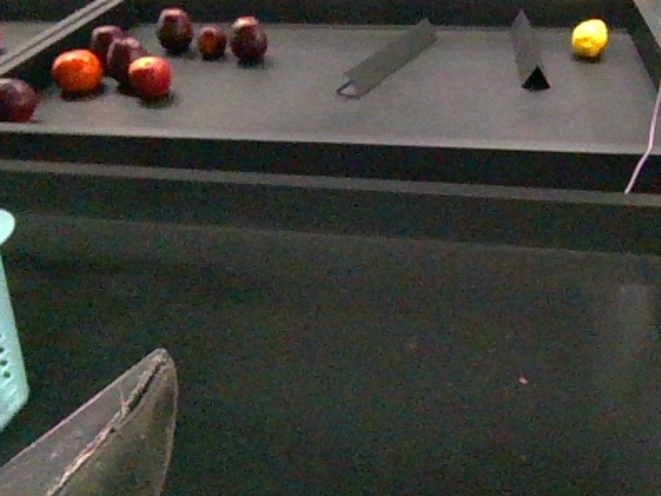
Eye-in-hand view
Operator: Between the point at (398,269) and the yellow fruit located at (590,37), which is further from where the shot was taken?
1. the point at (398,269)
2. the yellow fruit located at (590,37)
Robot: 2.
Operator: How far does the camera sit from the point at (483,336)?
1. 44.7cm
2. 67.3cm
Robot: 2.
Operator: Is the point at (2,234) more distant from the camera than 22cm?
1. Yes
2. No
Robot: 1.
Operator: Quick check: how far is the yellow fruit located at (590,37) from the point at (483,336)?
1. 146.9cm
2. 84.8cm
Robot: 2.
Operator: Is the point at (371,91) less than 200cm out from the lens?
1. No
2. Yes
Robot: 2.
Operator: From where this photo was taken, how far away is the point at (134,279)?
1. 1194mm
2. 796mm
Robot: 2.
